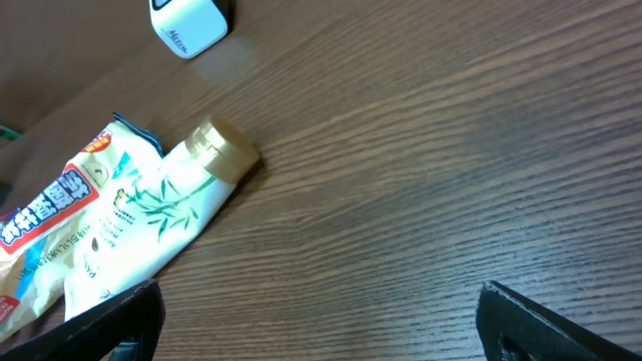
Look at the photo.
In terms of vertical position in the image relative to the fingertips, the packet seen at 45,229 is further up.
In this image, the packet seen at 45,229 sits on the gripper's left.
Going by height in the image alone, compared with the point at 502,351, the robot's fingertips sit higher.
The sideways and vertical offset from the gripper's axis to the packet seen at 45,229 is 246 mm to the left and 90 mm down.
